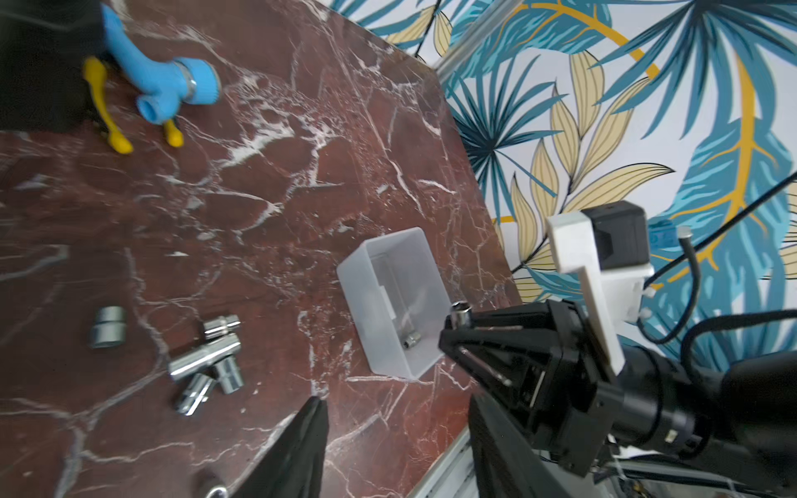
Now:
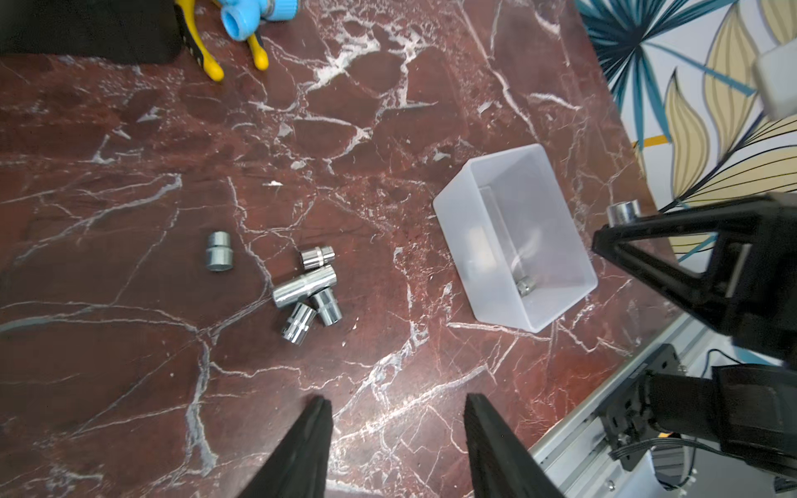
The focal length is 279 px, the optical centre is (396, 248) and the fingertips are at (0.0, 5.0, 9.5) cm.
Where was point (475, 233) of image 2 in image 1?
[369, 298]
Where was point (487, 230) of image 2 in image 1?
[378, 295]
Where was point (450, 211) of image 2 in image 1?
[350, 278]
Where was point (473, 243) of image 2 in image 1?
[368, 306]
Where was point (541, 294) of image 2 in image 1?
[425, 345]
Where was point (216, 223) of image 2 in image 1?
[106, 295]
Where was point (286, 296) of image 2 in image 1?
[184, 368]
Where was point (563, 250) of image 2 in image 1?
[439, 309]
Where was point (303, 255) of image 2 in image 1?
[205, 324]
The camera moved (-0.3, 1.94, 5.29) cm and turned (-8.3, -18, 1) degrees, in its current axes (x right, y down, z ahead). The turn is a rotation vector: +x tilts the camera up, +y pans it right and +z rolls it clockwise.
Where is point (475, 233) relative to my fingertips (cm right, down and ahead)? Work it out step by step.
Match in image 1: (369, 298)
Lens distortion: small, but non-square pixels can throw off triangulation
Depth by eye ~ 24.9 cm
Right of the camera = (x - centre x) * depth / focal length = (475 - 396) * 24.9 / 279 = 7.1 cm
Down from the camera = (y - centre y) * depth / focal length = (233 - 248) * 24.9 / 279 = -1.3 cm
Offset = (right, down, depth) - fingertips = (7.1, -1.3, 24.9) - (0.0, 5.0, 9.5) = (7.1, -6.3, 15.4) cm
Would the fingertips close on that exact spot? no
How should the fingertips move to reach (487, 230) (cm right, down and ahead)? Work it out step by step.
Match in image 1: (378, 295)
Lens distortion: small, but non-square pixels can throw off triangulation
Depth by eye ~ 23.3 cm
Right of the camera = (x - centre x) * depth / focal length = (487 - 396) * 23.3 / 279 = 7.6 cm
Down from the camera = (y - centre y) * depth / focal length = (230 - 248) * 23.3 / 279 = -1.5 cm
Offset = (right, down, depth) - fingertips = (7.6, -1.5, 23.3) - (0.0, 5.0, 9.5) = (7.6, -6.5, 13.8) cm
Would the fingertips close on that exact spot? no
